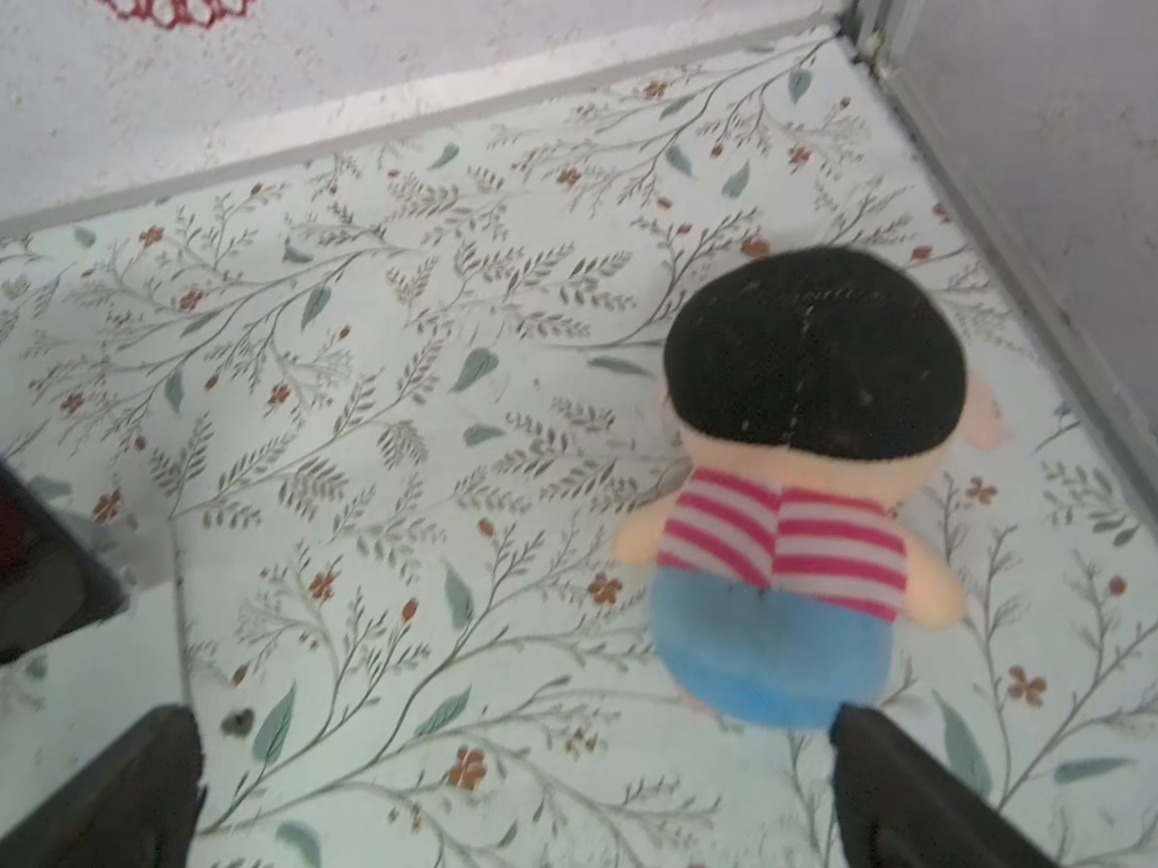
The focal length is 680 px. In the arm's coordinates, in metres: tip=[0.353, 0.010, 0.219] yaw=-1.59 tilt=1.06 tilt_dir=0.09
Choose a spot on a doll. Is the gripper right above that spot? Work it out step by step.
Doll: pixel (802, 487)
Spot straight below the gripper: (618, 799)
Error right in the image ≈ 0.078 m
Error up in the image ≈ 0.087 m
Image right, in the arm's axes = (cos(yaw), sin(yaw)) = (cos(-1.59), sin(-1.59)) = (-0.019, -1.000)
Image up, in the arm's axes = (-sin(yaw), cos(yaw)) = (1.000, -0.019)
Move = error right * image right + error up * image up = 0.078 * (-0.019, -1.000) + 0.087 * (1.000, -0.019) = (0.086, -0.080) m
New position = tip + move = (0.353, 0.010) + (0.086, -0.080) = (0.439, -0.070) m
Distance to move = sqrt(0.086^2 + (-0.080)^2) = 0.117 m
Lined up (within 0.02 m)? 0.117 >= 0.02, so no
